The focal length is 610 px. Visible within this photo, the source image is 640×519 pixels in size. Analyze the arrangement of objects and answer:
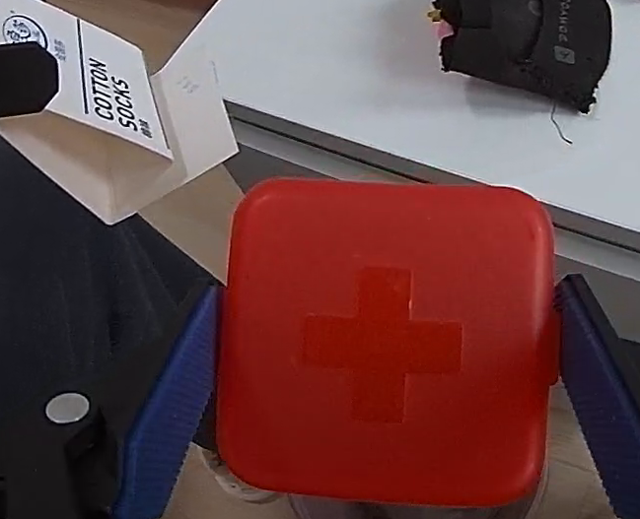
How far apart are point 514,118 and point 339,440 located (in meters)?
0.181

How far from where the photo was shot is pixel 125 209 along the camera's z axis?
0.186m

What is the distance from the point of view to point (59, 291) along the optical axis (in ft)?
0.980

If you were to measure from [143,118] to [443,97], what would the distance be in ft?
0.450

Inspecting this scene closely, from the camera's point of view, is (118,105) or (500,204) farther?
(118,105)

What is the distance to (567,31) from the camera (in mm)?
239

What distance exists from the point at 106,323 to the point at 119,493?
28.6 centimetres

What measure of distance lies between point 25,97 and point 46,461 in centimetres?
9.6

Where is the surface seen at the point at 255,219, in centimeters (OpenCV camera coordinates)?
(-1.2, -0.7, 11.5)

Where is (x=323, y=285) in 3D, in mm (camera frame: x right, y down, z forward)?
(1, 5, 111)

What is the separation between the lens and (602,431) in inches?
3.38

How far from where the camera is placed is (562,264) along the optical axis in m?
0.264

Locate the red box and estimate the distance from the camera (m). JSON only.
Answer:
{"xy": [385, 338], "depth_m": 0.107}

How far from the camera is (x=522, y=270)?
0.105 metres

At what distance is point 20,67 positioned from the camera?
129mm

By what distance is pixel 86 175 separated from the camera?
0.561ft

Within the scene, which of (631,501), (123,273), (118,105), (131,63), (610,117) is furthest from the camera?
(123,273)

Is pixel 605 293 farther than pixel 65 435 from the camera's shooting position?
Yes
